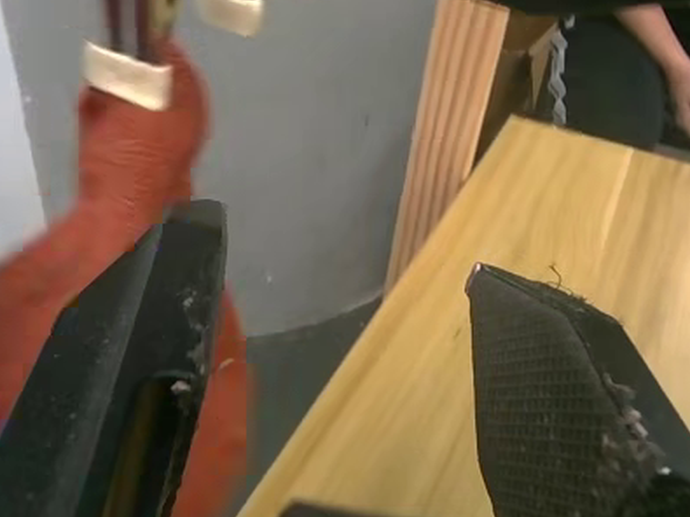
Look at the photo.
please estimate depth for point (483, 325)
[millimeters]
Approximately 98 mm
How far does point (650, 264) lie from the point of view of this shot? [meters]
Approximately 0.377 m
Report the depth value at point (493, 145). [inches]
Approximately 19.5 in
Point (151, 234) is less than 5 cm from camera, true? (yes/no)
No
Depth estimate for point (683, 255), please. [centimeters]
Approximately 37.8 cm
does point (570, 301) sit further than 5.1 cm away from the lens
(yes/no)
Yes
